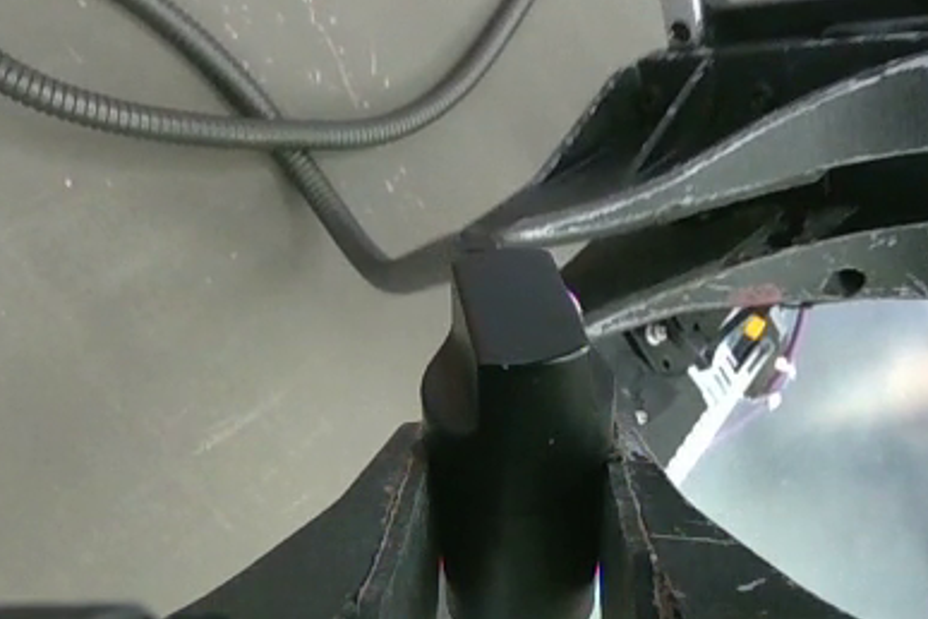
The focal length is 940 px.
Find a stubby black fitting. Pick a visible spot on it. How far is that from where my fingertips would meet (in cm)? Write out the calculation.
Where the fingertips would meet: at (521, 448), depth ~ 14.9 cm
Stubby black fitting: at (516, 387), depth ~ 10.8 cm
Forward = object depth - fingertip depth = 10.8 - 14.9 = -4.1 cm
Right of the fingertips ~ -0.1 cm
Down from the fingertips ~ -1.2 cm
Total distance = sqrt(forward**2 + right**2 + down**2) = sqrt((-4.1)**2 + (-0.1)**2 + (-1.2)**2) = 4.3 cm
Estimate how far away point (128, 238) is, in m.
0.39
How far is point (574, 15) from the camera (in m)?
0.58
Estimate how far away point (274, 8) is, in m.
0.45
